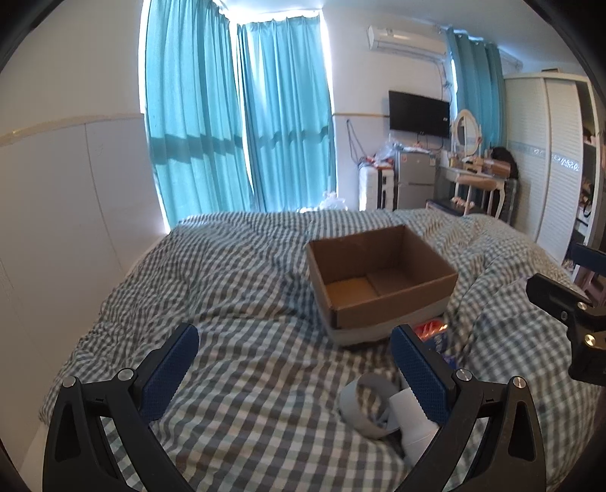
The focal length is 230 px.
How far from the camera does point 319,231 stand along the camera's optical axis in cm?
65.7

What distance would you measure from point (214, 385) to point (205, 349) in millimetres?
64

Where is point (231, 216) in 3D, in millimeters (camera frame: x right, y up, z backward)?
(-231, 158, -828)

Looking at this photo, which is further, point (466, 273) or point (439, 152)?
point (439, 152)

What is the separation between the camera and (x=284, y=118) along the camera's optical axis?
6.908ft

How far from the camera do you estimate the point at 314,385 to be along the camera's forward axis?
0.766ft

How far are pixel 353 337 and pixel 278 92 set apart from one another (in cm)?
247.7

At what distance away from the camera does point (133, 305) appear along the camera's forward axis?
465 mm

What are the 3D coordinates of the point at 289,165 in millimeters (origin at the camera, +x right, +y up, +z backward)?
(-55, 1003, -2366)

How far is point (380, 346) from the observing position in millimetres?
335

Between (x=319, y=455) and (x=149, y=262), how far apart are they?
0.664 metres

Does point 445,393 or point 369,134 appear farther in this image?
point 369,134

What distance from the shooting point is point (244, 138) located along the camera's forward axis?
215.3 centimetres

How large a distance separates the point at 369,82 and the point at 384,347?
96.24 inches

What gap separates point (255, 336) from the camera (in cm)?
28.4

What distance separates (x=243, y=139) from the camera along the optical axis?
7.055ft

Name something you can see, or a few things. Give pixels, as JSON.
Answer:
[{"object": "grey ring", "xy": [364, 405]}, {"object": "white wall panel", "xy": [57, 227]}]

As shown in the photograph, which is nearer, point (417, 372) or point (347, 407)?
point (417, 372)
